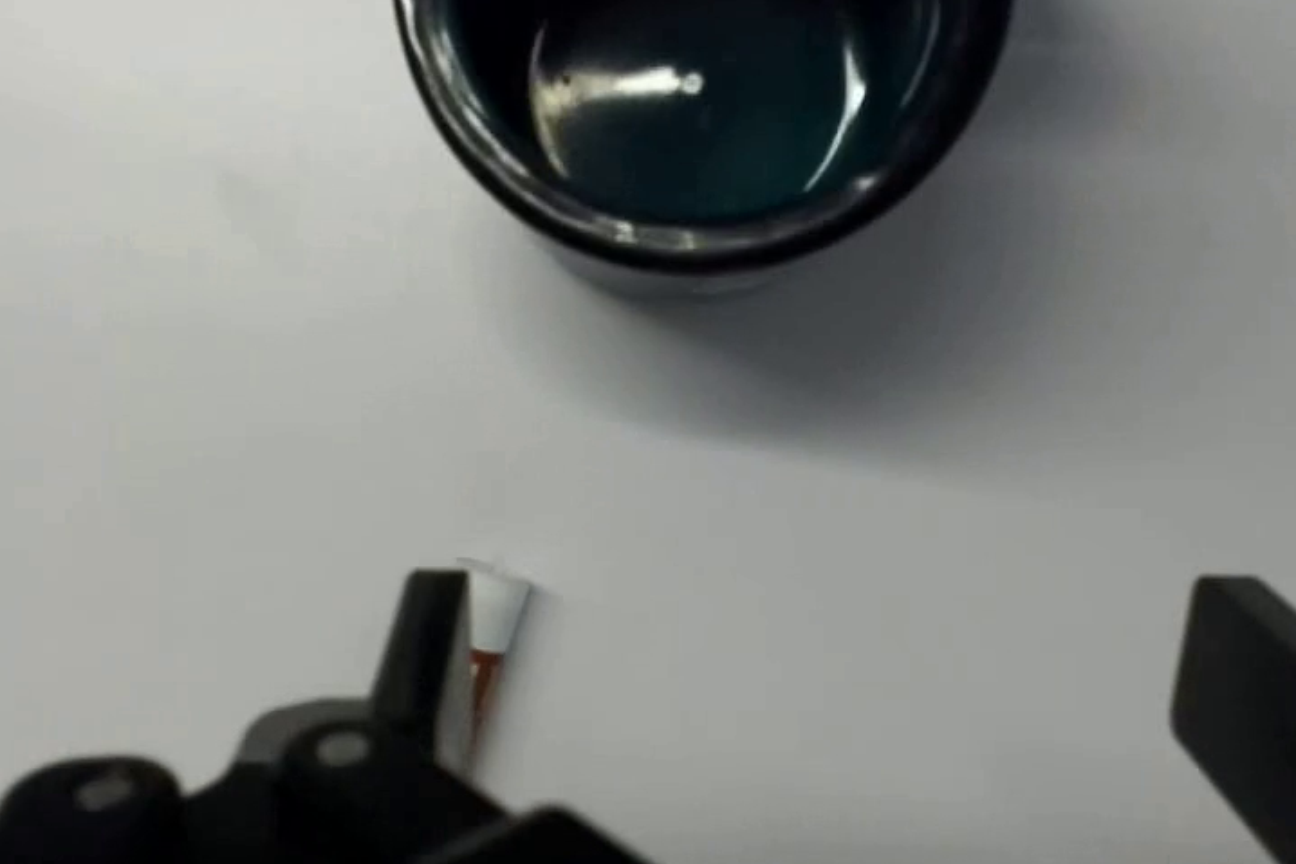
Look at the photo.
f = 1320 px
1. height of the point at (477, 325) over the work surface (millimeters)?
Approximately 0 millimeters
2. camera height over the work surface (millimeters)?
Approximately 315 millimeters
